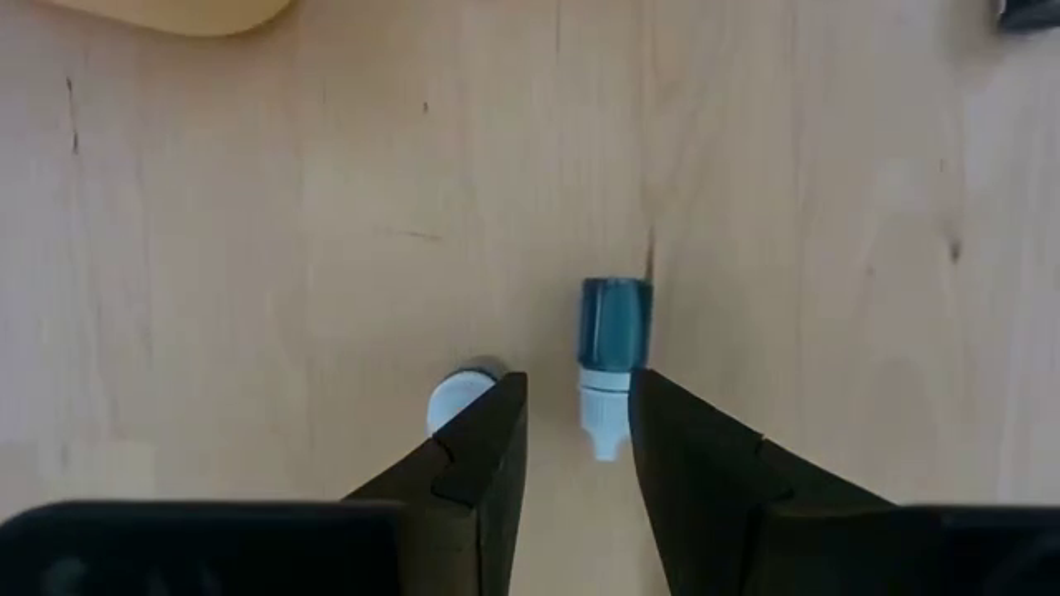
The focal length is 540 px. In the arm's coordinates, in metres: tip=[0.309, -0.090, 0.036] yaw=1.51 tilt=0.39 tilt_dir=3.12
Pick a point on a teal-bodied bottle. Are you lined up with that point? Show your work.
Teal-bodied bottle: at (611, 338)
Spot straight below the gripper: (576, 382)
Gap right in the image ≈ 0.008 m
Gap up in the image ≈ 0.011 m
Image right, in the arm's axes = (cos(yaw), sin(yaw)) = (cos(1.51), sin(1.51)) = (0.061, 0.998)
Image up, in the arm's axes = (-sin(yaw), cos(yaw)) = (-0.998, 0.061)
Move = gap right * image right + gap up * image up = 0.008 * (0.061, 0.998) + 0.011 * (-0.998, 0.061) = (-0.010, 0.009) m
Goal = tip + move = (0.309, -0.090) + (-0.010, 0.009) = (0.299, -0.081) m
Length of the move = sqrt((-0.010)^2 + 0.009^2) = 0.013 m
Lined up (within 0.02 m)? 0.013 < 0.02, so yes
